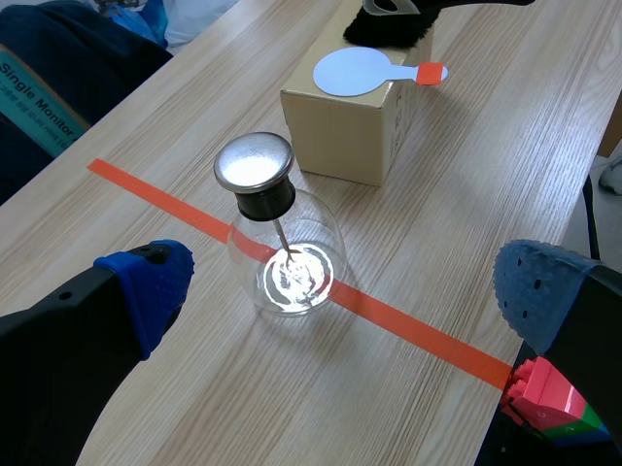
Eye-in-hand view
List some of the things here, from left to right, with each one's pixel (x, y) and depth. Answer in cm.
- blue plastic bag: [151, 23]; 189.3 cm
- clear glass bottle: [286, 249]; 27.8 cm
- white paddle: [354, 71]; 33.6 cm
- beige cardboard box: [359, 139]; 35.0 cm
- black brush: [380, 23]; 35.9 cm
- orange tape strip: [429, 73]; 31.9 cm
- orange tape strip: [455, 351]; 29.8 cm

